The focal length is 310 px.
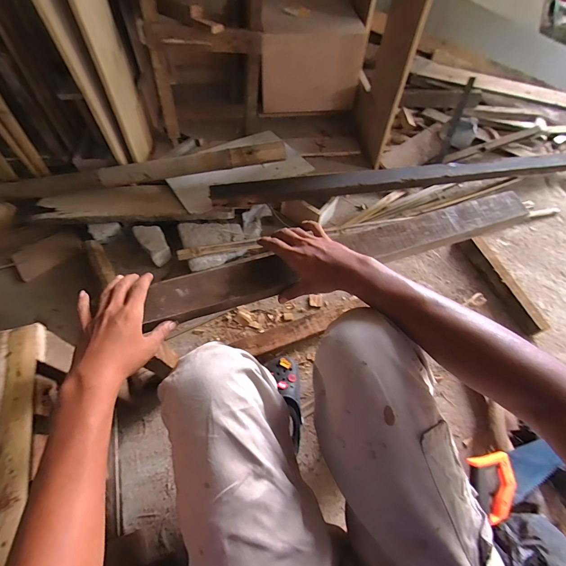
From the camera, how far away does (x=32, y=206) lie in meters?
1.020

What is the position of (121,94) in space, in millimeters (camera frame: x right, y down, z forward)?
(-504, -589, 954)

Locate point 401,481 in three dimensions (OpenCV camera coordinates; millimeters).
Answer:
(128, 215, 330)

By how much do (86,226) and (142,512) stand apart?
848 millimetres

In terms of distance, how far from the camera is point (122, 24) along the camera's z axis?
44.17 inches

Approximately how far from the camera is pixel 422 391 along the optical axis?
0.359m

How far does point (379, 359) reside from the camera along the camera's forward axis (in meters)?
0.357

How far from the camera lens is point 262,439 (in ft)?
1.115

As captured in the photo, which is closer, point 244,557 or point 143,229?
point 244,557

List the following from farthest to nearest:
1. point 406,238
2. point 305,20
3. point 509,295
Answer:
point 305,20
point 509,295
point 406,238

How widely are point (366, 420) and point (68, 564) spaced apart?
11.63 inches

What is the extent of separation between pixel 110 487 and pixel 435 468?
2.047 feet

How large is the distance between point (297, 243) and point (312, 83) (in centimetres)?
125.7

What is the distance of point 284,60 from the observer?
135.1 cm

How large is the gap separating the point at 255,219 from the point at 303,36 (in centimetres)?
81.5

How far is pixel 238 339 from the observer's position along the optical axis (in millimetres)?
885

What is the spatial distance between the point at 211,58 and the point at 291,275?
1.275 meters

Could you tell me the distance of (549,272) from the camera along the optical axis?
1.037 meters

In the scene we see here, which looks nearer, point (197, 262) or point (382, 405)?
point (382, 405)

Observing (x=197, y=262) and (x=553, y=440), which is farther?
(x=197, y=262)

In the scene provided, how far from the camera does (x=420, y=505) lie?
0.323 meters

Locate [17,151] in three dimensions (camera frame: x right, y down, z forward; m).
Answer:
(-0.876, -0.434, 1.007)

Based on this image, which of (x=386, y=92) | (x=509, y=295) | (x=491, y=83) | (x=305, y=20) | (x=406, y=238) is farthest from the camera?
(x=491, y=83)
